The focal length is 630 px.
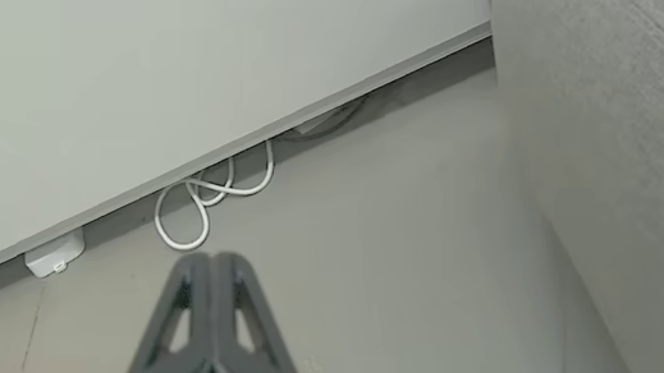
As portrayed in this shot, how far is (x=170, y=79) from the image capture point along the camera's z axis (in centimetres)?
75.5

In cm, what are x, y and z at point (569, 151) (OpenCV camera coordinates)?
(13.1, -1.9, 38.2)

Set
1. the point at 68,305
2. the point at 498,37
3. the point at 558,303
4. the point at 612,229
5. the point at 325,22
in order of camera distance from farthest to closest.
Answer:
the point at 68,305, the point at 325,22, the point at 558,303, the point at 498,37, the point at 612,229

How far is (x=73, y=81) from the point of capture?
0.724m

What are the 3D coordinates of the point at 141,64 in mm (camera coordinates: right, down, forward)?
(-228, -147, 733)

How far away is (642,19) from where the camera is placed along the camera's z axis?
31.3 centimetres

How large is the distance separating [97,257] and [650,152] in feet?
2.553

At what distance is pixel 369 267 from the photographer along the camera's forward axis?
2.316 feet

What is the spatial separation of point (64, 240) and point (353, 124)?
46.4 centimetres

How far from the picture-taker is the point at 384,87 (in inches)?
36.38

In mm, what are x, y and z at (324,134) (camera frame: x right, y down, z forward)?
(-15, -72, 900)

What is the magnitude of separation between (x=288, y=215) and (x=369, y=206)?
0.355 ft

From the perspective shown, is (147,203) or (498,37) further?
(147,203)

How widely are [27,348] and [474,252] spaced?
1.987ft

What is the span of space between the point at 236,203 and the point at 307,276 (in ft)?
0.624

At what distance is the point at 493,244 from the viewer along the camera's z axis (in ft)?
2.213

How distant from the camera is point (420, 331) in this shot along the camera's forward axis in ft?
2.062

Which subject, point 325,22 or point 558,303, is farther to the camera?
point 325,22

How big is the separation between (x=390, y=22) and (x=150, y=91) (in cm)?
29.9

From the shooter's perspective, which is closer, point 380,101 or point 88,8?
point 88,8

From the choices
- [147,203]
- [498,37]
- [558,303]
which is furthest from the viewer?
[147,203]

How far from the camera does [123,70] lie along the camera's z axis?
73.1 cm

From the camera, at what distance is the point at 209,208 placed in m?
0.876
